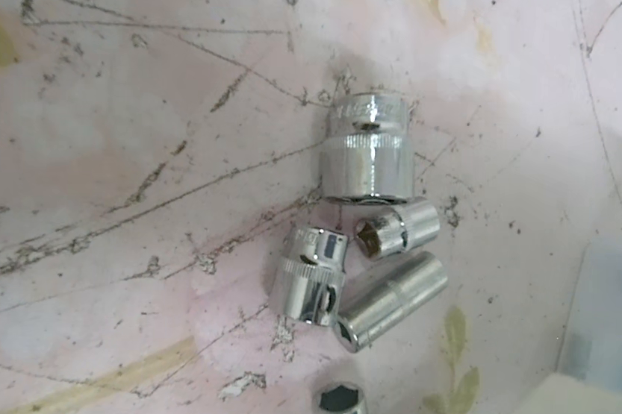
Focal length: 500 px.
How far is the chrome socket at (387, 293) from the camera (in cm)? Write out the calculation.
Real span ≈ 4.9 cm
Endpoints: (336, 333), (435, 257)
Apparent span = √((435 − 336)² + (333 − 257)²) = 125 px
Depth = focal length × real span / apparent span = 500 × 4.9 / 125 = 19.6 cm
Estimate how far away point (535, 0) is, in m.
0.23
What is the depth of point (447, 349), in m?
0.23
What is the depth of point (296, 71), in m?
0.18
